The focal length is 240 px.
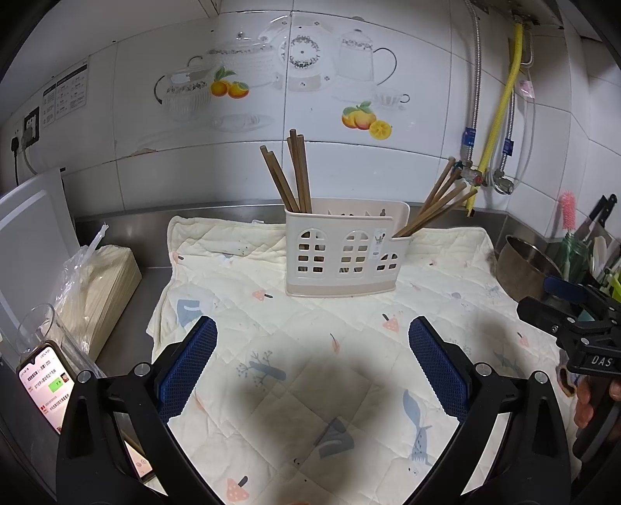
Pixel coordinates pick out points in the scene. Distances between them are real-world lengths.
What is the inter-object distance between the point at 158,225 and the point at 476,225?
0.728 metres

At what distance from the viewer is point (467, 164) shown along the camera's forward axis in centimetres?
41.0

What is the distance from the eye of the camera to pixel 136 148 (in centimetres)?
31.6

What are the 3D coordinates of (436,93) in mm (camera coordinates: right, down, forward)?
(248, -315, 356)

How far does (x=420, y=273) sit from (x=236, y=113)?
45.3 centimetres

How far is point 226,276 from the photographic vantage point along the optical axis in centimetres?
38.7

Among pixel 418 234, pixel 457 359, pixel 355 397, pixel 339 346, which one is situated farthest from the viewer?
pixel 418 234

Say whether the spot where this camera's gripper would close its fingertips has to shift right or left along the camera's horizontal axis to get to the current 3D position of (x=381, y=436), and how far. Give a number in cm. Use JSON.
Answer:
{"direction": "right", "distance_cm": 7.3}

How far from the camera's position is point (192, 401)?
0.666 feet

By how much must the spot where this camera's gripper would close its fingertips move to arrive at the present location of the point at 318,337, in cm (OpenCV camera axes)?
(0.8, 8.2, 17.7)

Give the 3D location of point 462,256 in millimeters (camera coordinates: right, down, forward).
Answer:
(366, 13, 502)

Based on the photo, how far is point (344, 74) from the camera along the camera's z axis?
0.324 meters

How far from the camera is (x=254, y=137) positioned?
362 millimetres

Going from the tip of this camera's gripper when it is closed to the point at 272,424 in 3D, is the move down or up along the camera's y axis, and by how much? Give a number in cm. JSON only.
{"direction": "down", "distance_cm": 14.5}

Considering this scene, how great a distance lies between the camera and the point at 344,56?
1.001ft

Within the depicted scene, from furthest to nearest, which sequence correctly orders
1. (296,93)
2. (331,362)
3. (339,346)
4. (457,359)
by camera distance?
(296,93) > (339,346) > (331,362) > (457,359)

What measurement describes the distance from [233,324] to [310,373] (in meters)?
0.129

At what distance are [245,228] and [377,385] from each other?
310 mm

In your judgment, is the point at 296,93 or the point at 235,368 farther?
the point at 296,93

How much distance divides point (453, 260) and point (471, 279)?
0.067 meters

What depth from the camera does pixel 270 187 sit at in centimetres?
41.4

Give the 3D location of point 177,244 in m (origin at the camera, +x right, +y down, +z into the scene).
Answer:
(-0.243, -0.012, 0.381)

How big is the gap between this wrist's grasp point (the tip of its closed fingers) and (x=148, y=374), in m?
0.091

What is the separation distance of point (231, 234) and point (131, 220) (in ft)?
0.699

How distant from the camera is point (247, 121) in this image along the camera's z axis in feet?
1.130

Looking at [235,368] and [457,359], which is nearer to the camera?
[457,359]

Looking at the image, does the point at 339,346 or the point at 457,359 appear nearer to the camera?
the point at 457,359
